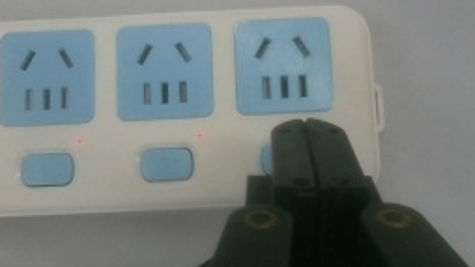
Which would be more likely to stick out past the edges of a small coaster if placed on it, the blue switch at 47,167 or the power strip at 92,114?
the power strip
Which would be harder to squeeze onto a nearly full shelf, the blue switch at 47,167 or the power strip at 92,114?
the power strip
Which half of the picture (left or right) would you mask so that the power strip at 92,114 disappears?
left
Does the blue switch at 47,167 come after or before the image centre in a left-to-right scan?
before
Trimming the image from the bottom edge upward, which of the power strip at 92,114 or the blue switch at 47,167 stays visible longer?
the power strip
On which side should I place a label so it sits over the power strip at 92,114, right or left?
left
